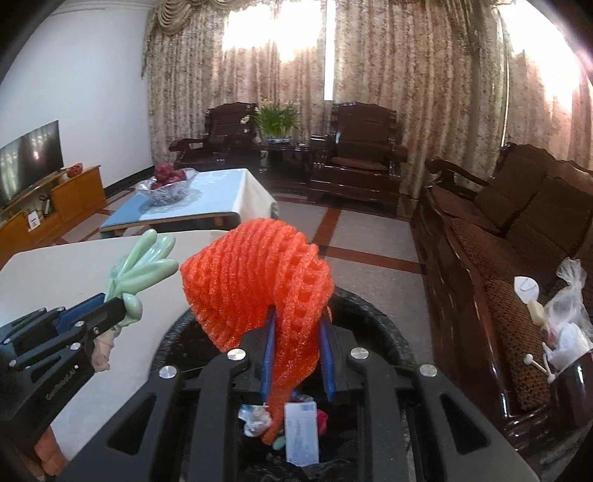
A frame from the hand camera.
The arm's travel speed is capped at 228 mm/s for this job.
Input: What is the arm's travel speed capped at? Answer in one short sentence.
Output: The arm's travel speed is capped at 228 mm/s.
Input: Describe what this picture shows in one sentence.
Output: A gripper holds an orange foam net above a black-lined bin in a living room with dark wooden seats, patterned curtains, tables and a television.
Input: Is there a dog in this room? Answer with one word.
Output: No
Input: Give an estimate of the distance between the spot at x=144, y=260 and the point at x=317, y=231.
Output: 1.48 m.
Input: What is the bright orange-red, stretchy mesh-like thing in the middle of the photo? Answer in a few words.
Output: A foam netting sleeve
